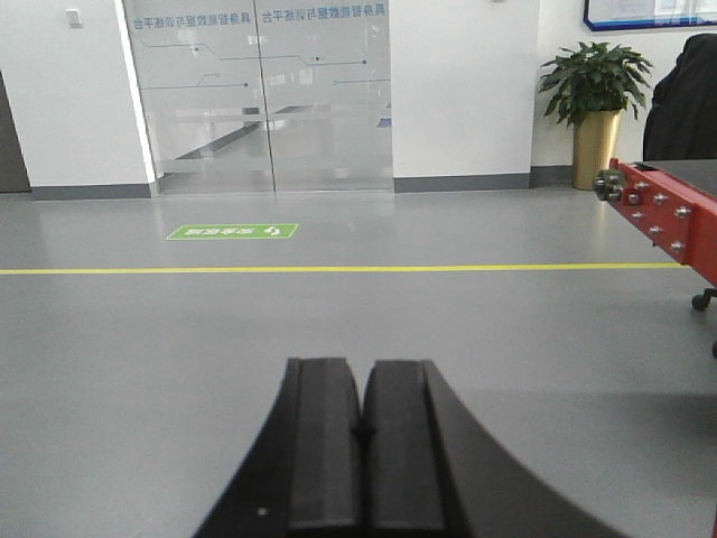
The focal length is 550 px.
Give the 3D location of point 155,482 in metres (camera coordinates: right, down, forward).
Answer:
(-0.503, 0.573, 1.391)

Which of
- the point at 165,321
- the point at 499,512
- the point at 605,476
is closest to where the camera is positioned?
the point at 499,512

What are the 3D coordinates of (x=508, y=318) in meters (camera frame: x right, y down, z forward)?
(0.561, 0.254, 2.097)

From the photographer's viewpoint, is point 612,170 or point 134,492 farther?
point 134,492

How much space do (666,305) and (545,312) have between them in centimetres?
45.8

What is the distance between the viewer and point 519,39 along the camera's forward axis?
11.836 feet

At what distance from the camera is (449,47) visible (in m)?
3.650

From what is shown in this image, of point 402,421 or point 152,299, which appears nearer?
point 402,421

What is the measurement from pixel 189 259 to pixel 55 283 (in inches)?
24.34

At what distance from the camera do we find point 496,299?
2.255 meters

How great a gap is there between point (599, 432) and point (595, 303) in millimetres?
803

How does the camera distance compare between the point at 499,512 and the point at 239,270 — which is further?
the point at 239,270

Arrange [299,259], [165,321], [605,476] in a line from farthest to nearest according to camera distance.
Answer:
[299,259]
[165,321]
[605,476]

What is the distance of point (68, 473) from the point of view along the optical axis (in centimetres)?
143.9

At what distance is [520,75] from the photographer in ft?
12.056

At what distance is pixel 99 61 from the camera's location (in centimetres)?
385.9

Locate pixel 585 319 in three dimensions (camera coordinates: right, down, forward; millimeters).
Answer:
(831, 252, 2057)

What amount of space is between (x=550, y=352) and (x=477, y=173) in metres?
2.222

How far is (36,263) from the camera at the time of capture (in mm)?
2949

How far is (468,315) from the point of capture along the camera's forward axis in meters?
2.132

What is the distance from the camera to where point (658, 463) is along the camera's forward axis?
1365 millimetres

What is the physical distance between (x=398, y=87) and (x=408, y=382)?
12.549 ft

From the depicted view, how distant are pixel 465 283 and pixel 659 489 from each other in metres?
1.227
